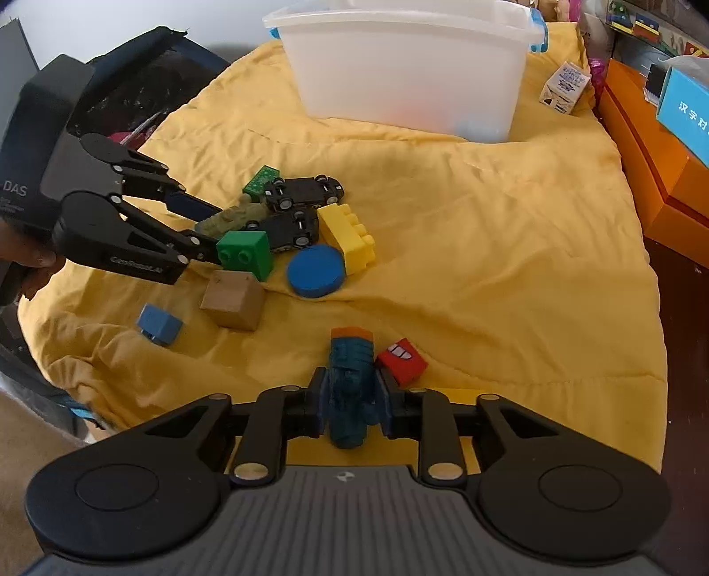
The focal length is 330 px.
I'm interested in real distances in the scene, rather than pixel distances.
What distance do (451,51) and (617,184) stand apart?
0.659 ft

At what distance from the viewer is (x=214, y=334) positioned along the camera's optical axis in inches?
8.16

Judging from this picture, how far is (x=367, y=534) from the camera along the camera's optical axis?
4.0 centimetres

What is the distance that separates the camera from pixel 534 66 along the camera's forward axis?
0.351 metres

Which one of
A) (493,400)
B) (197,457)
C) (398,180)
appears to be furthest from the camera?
(398,180)

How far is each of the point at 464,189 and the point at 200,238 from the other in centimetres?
20.7

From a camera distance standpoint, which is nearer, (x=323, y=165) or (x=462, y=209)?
(x=462, y=209)

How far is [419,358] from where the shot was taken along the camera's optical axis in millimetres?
171

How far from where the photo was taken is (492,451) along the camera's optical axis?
68mm

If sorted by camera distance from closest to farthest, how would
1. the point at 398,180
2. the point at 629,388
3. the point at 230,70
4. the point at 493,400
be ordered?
the point at 493,400
the point at 629,388
the point at 398,180
the point at 230,70

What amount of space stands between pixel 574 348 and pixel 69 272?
1.498 feet

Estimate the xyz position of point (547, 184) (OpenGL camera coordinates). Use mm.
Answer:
(173, 103, -244)

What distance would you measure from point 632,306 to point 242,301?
0.883ft

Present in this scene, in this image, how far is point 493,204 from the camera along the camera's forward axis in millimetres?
240

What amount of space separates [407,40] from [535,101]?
0.797 ft

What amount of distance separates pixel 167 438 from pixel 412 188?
25.0 cm

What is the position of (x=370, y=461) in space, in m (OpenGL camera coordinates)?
(0.009, -0.083, -0.157)

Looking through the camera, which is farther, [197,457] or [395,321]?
[395,321]

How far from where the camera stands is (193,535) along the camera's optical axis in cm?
3.7

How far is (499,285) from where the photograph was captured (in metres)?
0.200

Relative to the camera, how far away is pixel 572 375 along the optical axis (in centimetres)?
16.4

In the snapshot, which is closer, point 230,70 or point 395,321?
point 395,321

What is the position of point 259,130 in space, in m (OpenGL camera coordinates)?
(-0.110, 0.200, -0.340)
